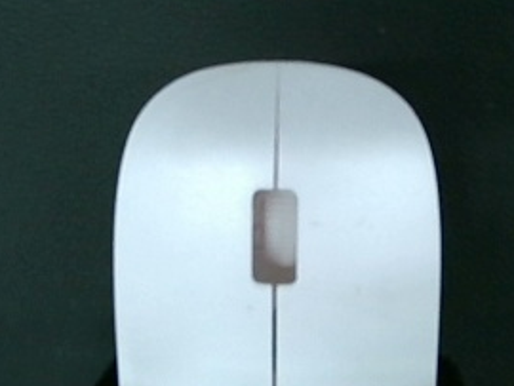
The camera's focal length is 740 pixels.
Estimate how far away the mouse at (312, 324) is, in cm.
13.5
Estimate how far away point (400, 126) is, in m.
0.131
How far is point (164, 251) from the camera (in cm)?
13.2
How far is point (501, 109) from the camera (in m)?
0.165
